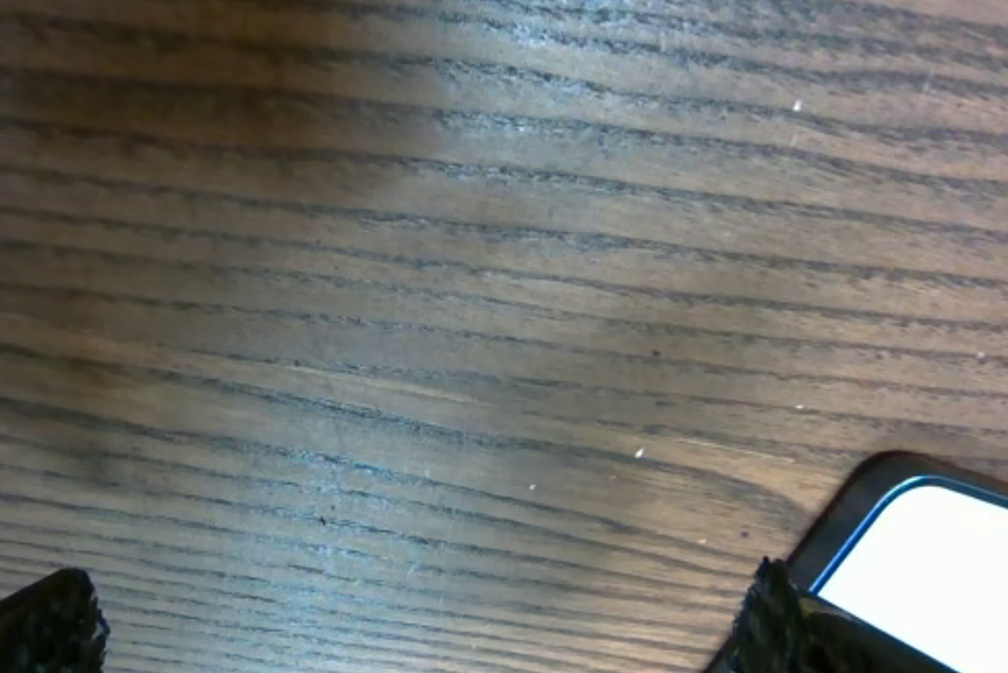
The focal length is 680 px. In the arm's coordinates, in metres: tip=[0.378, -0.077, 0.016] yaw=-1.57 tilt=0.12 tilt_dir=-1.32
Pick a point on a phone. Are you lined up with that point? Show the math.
Phone: at (938, 553)
Where the gripper would land: (410, 511)
Error right in the image ≈ 0.098 m
Error up in the image ≈ -0.011 m
Image right, in the arm's axes = (cos(yaw), sin(yaw)) = (cos(-1.57), sin(-1.57)) = (0.001, -1.000)
Image up, in the arm's axes = (-sin(yaw), cos(yaw)) = (1.000, 0.001)
Move = error right × image right + error up × image up = 0.098 × (0.001, -1.000) + (-0.011) × (1.000, 0.001) = (-0.011, -0.098) m
New position = tip + move = (0.378, -0.077) + (-0.011, -0.098) = (0.367, -0.175) m
Distance to move = √((-0.011)² + (-0.098)²) = 0.099 m
Lined up (within 0.02 m)? 0.099 ≥ 0.02, so no
